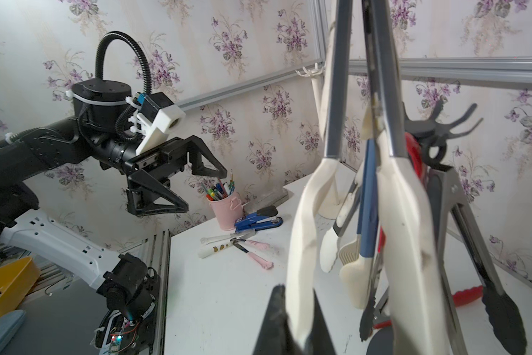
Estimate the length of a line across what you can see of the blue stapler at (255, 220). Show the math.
Physical size ~ 13.8 cm
Edges: (235, 226), (276, 215)
Size in the image = sqrt((276 - 235)**2 + (226 - 215)**2) = 42 px
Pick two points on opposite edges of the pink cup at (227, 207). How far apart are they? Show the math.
Physical size ~ 9.8 cm
Edges: (224, 198), (234, 225)
Size in the image = sqrt((234 - 224)**2 + (225 - 198)**2) = 29 px
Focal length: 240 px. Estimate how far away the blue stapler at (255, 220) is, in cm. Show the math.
Distance = focal length * physical size / size in the image = 240 * 13.8 / 42 = 78.9 cm
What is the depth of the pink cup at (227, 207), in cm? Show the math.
Distance = focal length * physical size / size in the image = 240 * 9.8 / 29 = 81.1 cm
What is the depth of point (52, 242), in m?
0.463
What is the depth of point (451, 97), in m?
0.555
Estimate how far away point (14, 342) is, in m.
0.611
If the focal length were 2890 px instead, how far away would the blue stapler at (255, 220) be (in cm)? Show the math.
Distance = focal length * physical size / size in the image = 2890 * 13.8 / 42 = 949.6 cm
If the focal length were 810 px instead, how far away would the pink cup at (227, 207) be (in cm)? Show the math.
Distance = focal length * physical size / size in the image = 810 * 9.8 / 29 = 273.7 cm
